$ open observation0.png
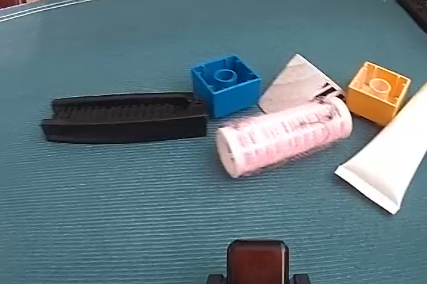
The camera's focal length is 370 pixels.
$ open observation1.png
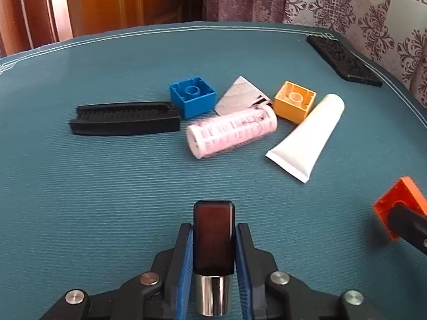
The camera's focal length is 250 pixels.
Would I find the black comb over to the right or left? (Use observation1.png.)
Left
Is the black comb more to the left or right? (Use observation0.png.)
Left
